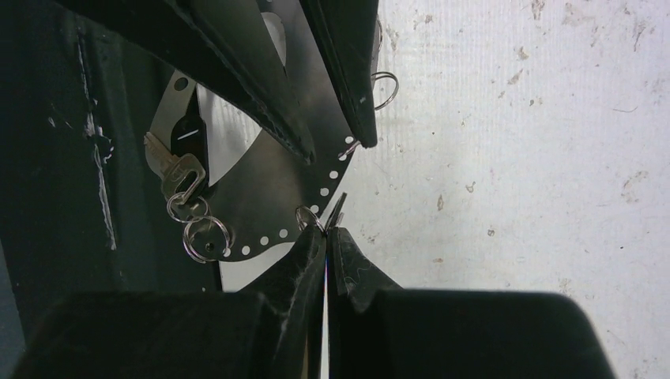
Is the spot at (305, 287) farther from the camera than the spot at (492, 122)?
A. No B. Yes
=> A
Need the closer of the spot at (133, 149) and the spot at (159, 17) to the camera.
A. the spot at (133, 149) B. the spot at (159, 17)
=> B
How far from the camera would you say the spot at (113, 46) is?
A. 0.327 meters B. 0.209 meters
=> B
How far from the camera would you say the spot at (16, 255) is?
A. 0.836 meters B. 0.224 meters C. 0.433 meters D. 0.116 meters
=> B
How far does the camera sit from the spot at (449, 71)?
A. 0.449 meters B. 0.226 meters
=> B
